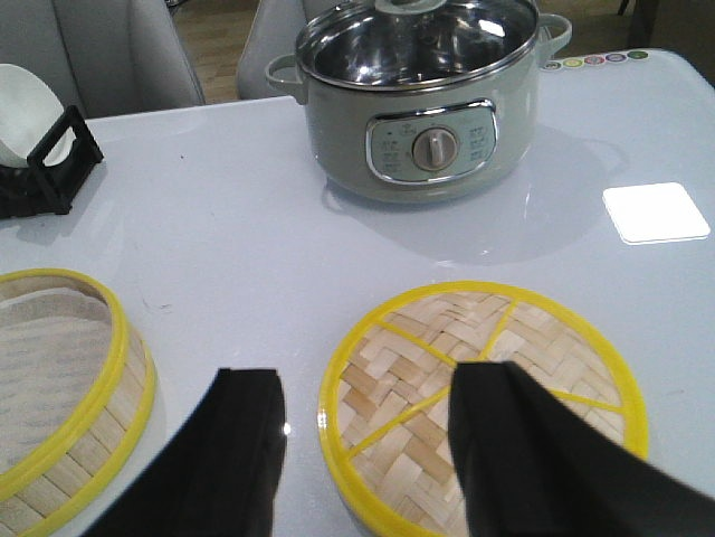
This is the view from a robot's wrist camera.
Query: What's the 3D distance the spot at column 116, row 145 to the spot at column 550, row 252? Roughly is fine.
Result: about 581 mm
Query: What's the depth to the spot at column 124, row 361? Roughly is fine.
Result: about 405 mm
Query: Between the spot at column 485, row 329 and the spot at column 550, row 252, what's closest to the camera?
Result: the spot at column 485, row 329
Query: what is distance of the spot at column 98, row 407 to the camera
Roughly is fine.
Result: about 373 mm
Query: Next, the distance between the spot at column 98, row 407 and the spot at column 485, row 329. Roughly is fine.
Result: about 275 mm
